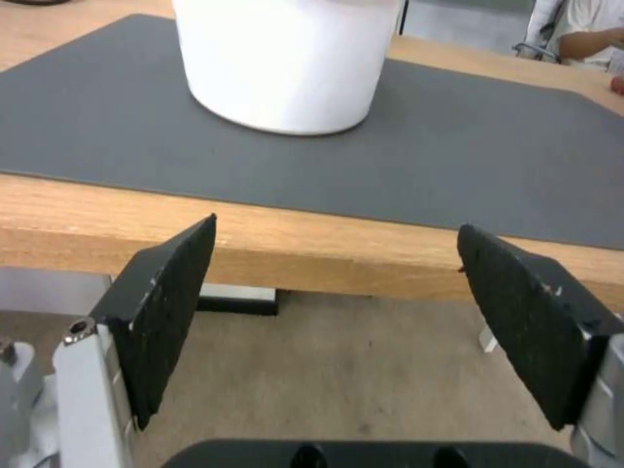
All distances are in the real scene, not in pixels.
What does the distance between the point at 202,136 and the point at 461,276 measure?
210 millimetres

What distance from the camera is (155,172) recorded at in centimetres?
21.7

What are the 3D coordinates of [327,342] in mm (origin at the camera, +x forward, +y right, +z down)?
(1098, 63, 276)

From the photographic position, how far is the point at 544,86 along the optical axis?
1.926ft

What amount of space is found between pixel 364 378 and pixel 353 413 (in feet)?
0.345

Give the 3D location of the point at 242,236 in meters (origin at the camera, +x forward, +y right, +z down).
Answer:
(0.188, -0.040, 0.000)

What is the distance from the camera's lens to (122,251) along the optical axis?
179 millimetres

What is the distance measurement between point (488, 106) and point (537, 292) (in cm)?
42.3

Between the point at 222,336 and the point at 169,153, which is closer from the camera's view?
the point at 169,153

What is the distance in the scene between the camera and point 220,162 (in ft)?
0.774

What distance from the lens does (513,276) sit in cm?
9.5

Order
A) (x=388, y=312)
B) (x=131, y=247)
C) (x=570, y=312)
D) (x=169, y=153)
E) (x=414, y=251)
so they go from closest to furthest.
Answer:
(x=570, y=312)
(x=131, y=247)
(x=414, y=251)
(x=169, y=153)
(x=388, y=312)

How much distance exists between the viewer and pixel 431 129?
344 mm

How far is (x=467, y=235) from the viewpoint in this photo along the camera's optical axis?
11.8 cm

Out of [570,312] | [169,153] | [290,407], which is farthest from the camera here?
[290,407]

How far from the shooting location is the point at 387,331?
3.820 feet

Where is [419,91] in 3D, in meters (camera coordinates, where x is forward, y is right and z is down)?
(0.430, 0.150, -0.150)

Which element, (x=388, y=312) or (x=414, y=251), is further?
(x=388, y=312)

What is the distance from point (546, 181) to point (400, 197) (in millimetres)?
172

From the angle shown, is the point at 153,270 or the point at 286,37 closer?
the point at 153,270

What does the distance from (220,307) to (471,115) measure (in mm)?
953

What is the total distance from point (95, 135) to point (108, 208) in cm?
7.7

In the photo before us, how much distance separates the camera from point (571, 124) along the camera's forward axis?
1.438 ft
